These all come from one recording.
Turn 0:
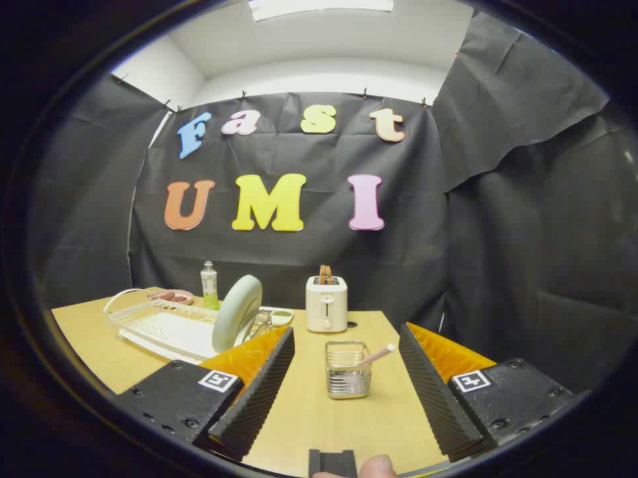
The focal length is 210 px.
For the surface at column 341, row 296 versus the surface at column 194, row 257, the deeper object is the surface at column 194, row 257.
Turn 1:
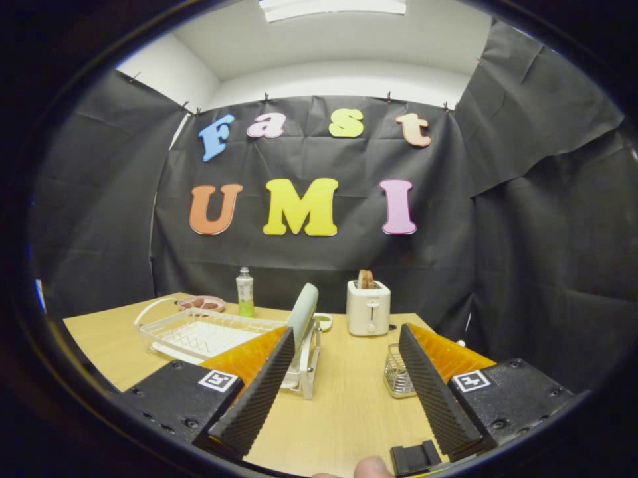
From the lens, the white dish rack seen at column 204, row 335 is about 44.2 centimetres away.
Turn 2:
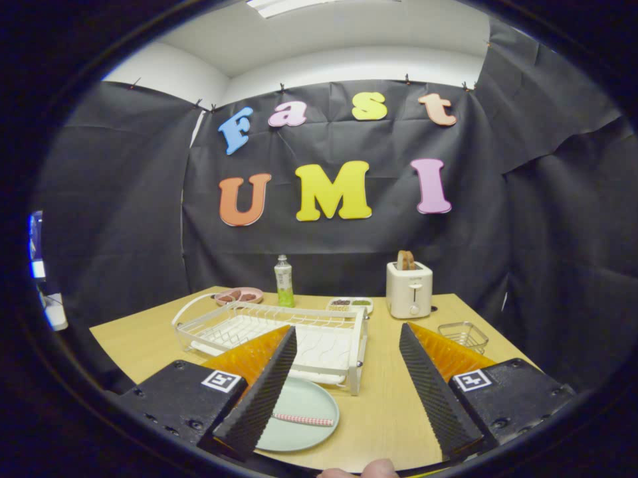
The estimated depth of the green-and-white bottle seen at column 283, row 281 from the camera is 69.6 centimetres.
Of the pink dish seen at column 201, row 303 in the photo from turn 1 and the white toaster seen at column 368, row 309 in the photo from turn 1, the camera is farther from the pink dish.
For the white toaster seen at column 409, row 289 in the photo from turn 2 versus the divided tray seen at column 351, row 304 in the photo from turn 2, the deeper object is the divided tray.
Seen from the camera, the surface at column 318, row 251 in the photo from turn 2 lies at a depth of 92.6 centimetres.
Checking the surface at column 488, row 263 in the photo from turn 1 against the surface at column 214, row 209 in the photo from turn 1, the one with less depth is the surface at column 488, row 263 in the photo from turn 1.
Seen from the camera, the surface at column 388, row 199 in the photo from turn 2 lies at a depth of 86.4 centimetres.
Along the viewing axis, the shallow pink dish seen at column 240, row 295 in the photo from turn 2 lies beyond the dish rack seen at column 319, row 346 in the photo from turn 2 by 40.5 centimetres.
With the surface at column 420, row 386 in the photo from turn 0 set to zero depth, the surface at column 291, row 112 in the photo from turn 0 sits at 86.6 centimetres.
